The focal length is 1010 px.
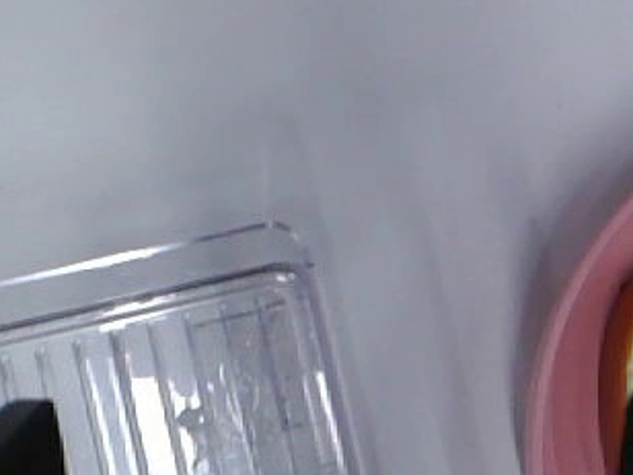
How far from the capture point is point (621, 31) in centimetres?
31.7

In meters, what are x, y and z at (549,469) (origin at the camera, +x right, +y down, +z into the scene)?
(0.067, 0.066, 0.293)

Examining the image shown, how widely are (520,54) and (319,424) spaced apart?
0.429 feet

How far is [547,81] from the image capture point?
316mm

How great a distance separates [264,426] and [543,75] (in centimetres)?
13.9

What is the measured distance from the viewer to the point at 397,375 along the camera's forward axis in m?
0.313

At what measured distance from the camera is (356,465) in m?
0.311

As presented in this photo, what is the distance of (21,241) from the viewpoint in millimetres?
308

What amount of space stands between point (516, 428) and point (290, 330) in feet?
0.250

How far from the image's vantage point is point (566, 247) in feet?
1.035

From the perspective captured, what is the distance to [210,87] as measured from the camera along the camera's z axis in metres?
0.311

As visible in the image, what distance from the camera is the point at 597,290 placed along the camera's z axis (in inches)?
11.95

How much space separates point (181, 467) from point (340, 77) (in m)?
0.128

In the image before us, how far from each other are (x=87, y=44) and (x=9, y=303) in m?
0.081

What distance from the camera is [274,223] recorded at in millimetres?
311

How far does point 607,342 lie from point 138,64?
0.543 feet

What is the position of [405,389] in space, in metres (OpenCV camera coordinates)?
(0.028, 0.047, 0.313)

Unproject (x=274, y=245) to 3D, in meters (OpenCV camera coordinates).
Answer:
(-0.013, 0.002, 0.311)
